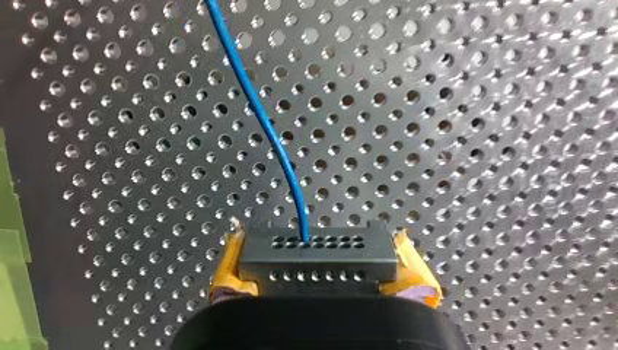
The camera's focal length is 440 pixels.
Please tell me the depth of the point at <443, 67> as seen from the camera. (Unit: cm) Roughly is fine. 27 cm
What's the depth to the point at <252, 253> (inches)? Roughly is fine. 5 in
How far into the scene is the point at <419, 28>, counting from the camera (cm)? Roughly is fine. 26 cm
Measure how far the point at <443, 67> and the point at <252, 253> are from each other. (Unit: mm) 200 mm
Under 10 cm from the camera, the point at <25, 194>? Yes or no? No
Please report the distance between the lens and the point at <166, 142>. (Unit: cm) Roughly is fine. 29 cm
